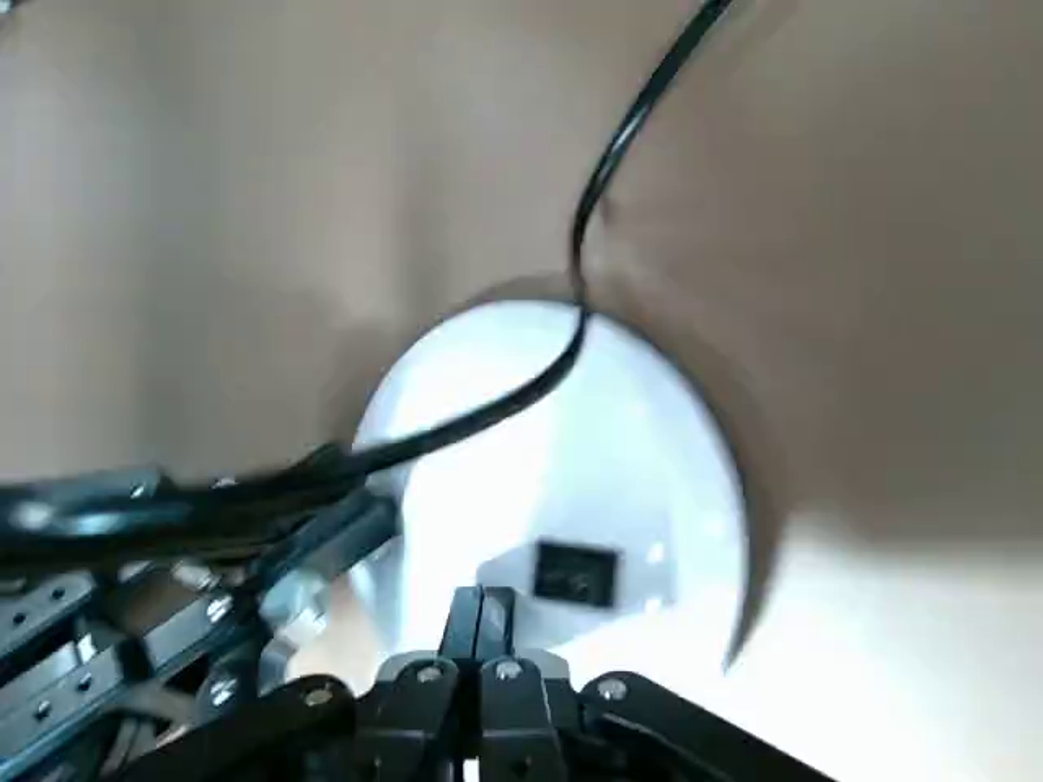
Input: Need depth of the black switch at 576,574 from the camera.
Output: 17.9 centimetres
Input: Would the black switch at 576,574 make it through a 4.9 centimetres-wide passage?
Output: yes
